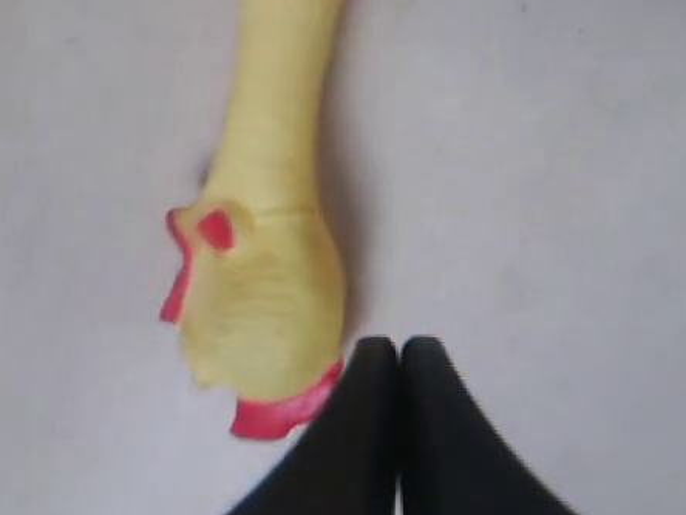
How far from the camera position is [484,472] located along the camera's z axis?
8.0 cm

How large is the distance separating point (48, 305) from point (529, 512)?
0.218 meters

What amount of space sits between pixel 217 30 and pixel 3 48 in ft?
0.222

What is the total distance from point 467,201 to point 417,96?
0.115 feet

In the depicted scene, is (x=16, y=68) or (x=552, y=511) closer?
(x=552, y=511)

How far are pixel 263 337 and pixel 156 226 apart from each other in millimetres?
60

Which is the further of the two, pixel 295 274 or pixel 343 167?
pixel 343 167

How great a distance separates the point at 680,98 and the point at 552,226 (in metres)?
0.052

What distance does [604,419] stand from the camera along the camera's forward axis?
0.239 m

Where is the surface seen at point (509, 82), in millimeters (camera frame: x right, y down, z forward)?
(49, -51, 217)

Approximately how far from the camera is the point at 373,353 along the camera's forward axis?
110 millimetres

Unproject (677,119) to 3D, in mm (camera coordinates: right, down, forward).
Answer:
(96, -39, 212)

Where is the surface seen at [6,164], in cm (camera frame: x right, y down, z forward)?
(-10.6, -3.0, 24.9)

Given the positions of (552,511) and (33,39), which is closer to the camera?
(552,511)

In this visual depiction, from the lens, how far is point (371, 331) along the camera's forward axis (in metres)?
0.243

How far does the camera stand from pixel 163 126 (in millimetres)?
237

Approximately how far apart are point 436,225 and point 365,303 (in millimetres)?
34

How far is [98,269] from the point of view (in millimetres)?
253

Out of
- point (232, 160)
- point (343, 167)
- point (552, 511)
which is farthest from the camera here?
point (343, 167)

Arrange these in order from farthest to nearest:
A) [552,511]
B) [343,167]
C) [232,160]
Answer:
[343,167] → [232,160] → [552,511]

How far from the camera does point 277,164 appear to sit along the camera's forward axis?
206 millimetres

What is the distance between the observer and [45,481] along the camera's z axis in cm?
27.5

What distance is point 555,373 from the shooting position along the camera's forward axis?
23.7cm
